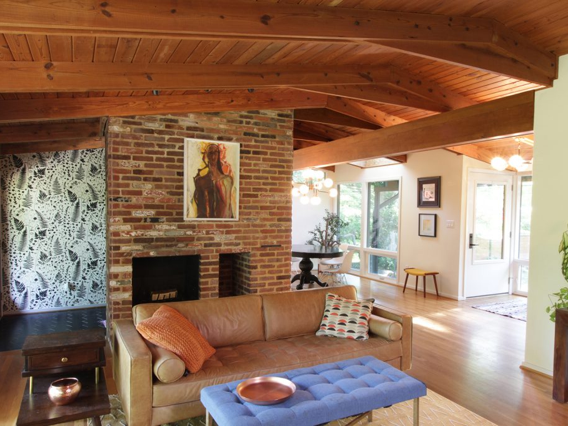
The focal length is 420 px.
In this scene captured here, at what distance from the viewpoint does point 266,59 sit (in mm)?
3578

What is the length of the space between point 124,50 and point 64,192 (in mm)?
4316

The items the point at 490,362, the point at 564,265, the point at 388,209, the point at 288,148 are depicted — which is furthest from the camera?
the point at 388,209

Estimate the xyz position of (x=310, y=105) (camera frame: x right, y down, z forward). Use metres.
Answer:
(0.33, -1.31, 5.18)

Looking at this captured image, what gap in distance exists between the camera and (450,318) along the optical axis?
5.92 meters

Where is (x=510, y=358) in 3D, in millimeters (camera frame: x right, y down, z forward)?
(2337, 1504, 4382)

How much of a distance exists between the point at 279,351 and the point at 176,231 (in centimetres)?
188

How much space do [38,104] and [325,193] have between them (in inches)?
282

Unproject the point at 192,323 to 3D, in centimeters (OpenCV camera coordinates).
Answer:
(-71, 87, 329)

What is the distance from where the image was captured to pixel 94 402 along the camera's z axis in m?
2.47

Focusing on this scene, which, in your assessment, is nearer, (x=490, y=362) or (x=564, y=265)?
(x=564, y=265)

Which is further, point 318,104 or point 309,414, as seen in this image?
point 318,104

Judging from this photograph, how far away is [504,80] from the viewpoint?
4538 millimetres

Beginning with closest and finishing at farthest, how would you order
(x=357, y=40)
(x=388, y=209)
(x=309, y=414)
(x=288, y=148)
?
(x=309, y=414) < (x=357, y=40) < (x=288, y=148) < (x=388, y=209)

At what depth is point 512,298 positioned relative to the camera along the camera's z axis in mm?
7354

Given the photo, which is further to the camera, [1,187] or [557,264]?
[1,187]

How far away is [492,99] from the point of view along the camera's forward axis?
5.17 metres

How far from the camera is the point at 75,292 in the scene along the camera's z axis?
660cm

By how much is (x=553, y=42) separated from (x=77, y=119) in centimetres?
497

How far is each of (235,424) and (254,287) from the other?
2.85 m

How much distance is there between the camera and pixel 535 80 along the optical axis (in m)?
3.73

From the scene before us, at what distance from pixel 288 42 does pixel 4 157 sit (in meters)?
5.20

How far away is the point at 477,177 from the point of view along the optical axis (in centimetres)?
735
